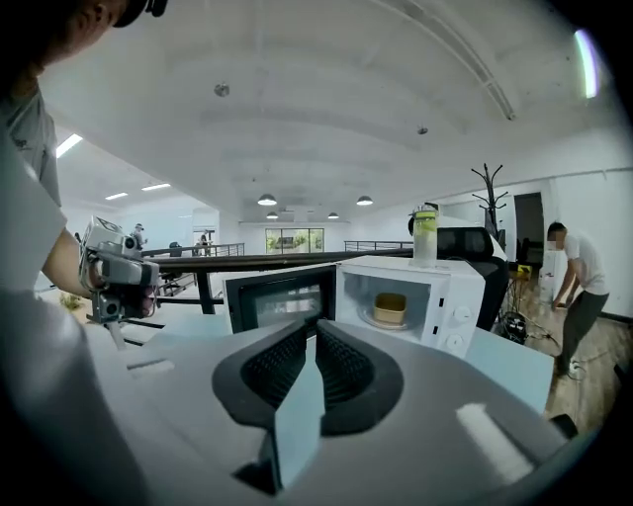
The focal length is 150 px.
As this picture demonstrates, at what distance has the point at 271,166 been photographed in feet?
14.402

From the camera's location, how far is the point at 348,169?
4.816 m

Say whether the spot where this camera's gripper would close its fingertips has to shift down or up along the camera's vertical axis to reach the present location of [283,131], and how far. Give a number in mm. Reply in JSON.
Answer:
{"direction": "up", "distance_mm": 2744}

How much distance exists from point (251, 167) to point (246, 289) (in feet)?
16.657

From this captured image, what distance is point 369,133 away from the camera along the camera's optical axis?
119.68 inches

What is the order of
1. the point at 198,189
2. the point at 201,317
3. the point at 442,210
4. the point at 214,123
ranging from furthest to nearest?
the point at 442,210 > the point at 198,189 > the point at 214,123 > the point at 201,317

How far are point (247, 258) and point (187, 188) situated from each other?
331.9cm

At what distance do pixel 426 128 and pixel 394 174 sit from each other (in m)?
3.144

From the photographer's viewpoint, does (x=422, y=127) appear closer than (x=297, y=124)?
Yes

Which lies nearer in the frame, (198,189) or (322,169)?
(198,189)

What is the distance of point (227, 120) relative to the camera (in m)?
2.267

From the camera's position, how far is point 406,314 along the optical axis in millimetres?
473

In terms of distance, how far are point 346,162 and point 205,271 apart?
4.968m

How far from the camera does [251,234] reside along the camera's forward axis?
7.533 meters

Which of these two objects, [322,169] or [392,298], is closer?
[392,298]

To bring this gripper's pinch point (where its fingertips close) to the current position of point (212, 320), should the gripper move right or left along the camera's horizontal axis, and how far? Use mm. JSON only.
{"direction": "left", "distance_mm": 436}

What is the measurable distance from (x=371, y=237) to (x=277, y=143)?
5.339 m

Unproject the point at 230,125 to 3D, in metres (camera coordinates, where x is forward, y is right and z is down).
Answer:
(2.430, -1.735, -2.612)

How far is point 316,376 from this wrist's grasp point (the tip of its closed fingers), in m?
0.354

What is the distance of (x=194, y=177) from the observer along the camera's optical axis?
2728 mm

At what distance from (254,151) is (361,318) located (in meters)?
4.519

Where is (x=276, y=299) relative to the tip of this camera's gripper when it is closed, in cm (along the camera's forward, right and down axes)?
(28.4, -9.1, 9.1)

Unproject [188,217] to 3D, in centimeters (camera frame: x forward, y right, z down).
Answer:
(440.8, -442.1, -104.9)

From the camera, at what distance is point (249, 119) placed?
2397mm

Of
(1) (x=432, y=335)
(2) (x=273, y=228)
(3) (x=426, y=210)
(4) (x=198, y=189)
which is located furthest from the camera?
(2) (x=273, y=228)

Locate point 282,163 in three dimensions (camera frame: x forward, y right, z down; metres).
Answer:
(4.287, -0.937, -2.620)

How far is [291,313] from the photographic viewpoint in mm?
427
